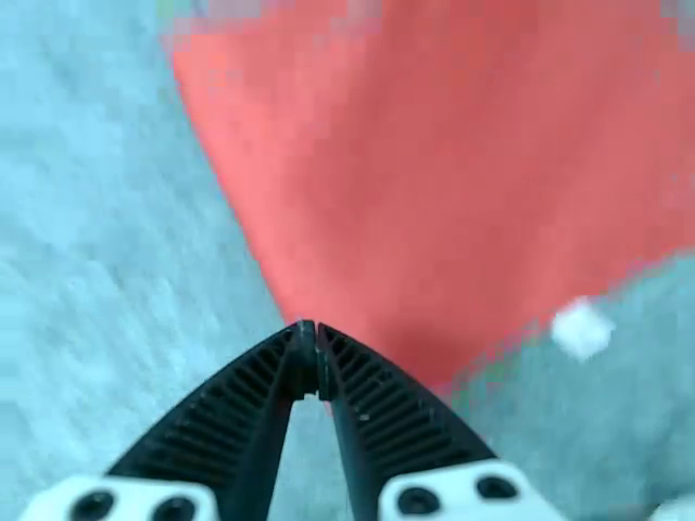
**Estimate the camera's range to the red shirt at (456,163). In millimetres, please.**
About 204 millimetres.

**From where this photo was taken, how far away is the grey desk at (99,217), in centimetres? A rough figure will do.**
I'd say 20 centimetres.

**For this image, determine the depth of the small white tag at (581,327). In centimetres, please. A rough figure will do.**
Its depth is about 21 centimetres.

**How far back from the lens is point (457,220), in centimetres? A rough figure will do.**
Approximately 21 centimetres.

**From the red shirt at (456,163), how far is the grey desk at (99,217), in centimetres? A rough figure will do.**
My estimate is 15 centimetres.

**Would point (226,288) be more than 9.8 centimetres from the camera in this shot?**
Yes.

